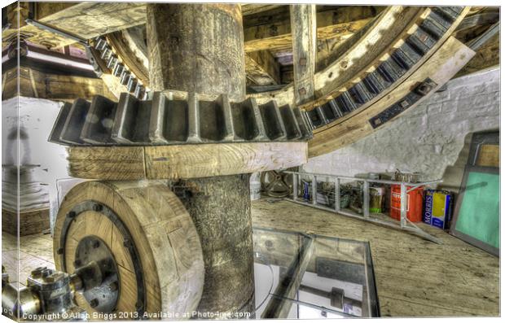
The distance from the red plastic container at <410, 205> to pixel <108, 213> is 256 centimeters.
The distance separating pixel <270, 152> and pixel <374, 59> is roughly 84 centimeters.
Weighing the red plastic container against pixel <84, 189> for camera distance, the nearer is pixel <84, 189>.
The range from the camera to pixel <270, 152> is 86 centimeters.
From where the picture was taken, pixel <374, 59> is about 135 centimeters away.
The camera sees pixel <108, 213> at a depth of 85 centimeters.
